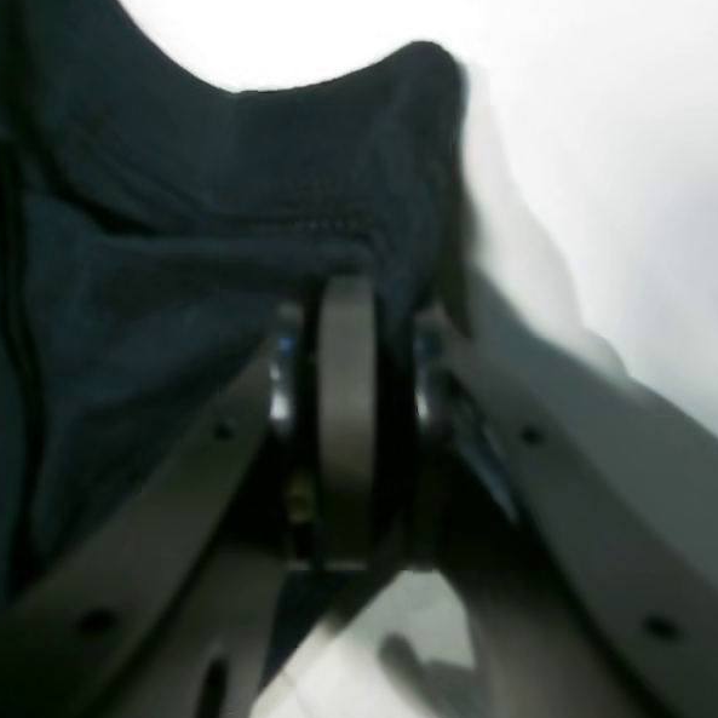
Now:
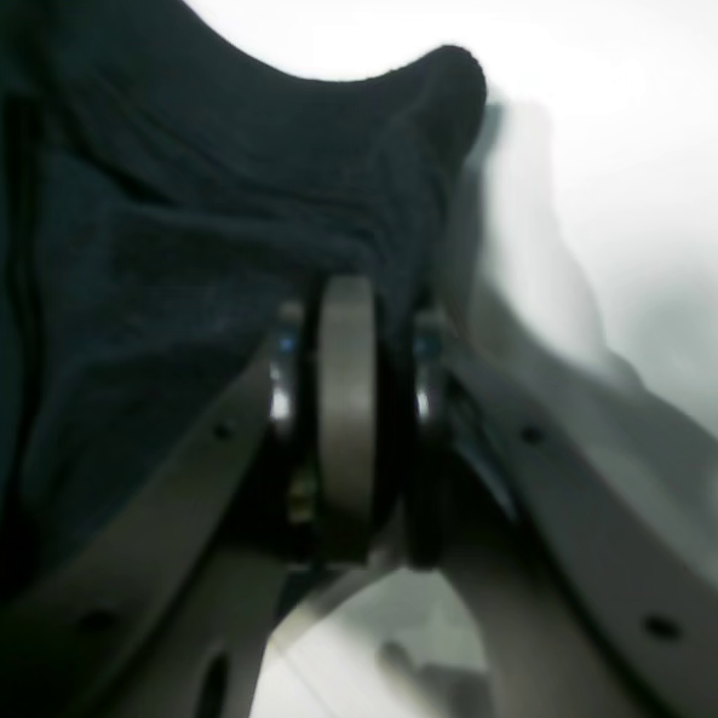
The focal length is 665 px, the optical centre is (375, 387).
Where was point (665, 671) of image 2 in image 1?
on the gripper
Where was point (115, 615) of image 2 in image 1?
on the gripper
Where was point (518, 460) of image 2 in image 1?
on the gripper
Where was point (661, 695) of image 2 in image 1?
on the gripper
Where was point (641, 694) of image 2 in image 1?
on the gripper
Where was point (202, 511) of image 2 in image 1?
on the gripper
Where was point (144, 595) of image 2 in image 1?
on the gripper
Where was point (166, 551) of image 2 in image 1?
on the gripper
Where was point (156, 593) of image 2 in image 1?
on the gripper
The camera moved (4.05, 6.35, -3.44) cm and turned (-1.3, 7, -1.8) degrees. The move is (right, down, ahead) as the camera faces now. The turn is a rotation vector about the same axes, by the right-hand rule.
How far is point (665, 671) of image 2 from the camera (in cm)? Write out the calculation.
Match in image 1: it moves with the camera, so can't triangulate
Depth ≈ 5.3 cm
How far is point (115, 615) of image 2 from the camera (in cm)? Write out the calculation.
Match in image 1: it moves with the camera, so can't triangulate
Depth ≈ 5.9 cm
